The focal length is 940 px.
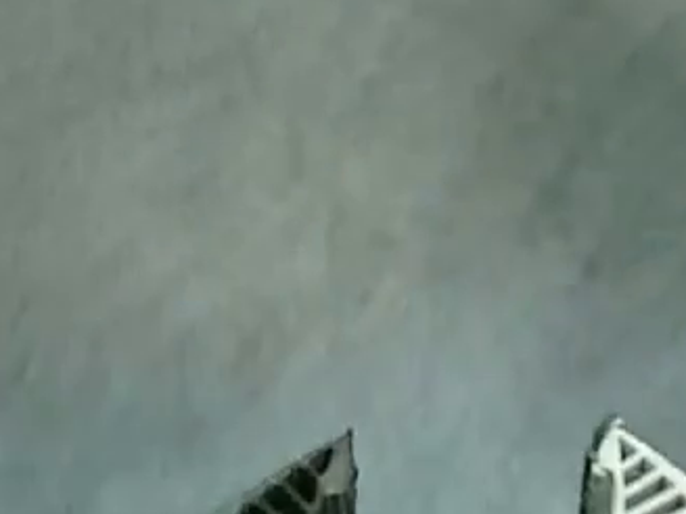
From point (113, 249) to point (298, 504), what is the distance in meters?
0.239

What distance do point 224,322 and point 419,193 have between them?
0.078m

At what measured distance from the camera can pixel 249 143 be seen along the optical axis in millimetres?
344

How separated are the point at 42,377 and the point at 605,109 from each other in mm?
210

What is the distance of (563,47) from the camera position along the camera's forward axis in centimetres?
32.6

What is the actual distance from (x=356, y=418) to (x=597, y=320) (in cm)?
8.1

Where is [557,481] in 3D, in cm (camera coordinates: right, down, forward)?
(6.3, 6.6, 27.0)

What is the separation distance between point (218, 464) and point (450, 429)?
0.075m

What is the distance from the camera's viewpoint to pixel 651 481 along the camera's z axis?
0.364ft

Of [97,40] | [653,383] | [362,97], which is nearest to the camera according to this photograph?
[653,383]

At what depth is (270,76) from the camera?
35.3 centimetres

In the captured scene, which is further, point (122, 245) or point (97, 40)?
point (97, 40)

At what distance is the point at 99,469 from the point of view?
30.9cm

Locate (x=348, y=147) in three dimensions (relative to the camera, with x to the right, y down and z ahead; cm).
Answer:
(0.2, -3.8, 33.2)

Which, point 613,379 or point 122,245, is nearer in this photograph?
point 613,379

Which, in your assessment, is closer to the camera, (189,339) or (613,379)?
(613,379)

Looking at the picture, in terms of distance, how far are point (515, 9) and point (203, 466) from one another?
0.190 meters

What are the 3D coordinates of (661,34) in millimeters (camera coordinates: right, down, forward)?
(107, -75, 318)

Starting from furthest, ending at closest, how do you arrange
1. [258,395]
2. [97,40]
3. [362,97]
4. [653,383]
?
[97,40] > [362,97] > [258,395] > [653,383]

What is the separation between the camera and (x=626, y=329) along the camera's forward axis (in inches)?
11.11

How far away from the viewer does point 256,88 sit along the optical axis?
0.352 meters

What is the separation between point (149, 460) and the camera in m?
0.306

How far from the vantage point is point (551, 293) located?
0.293m
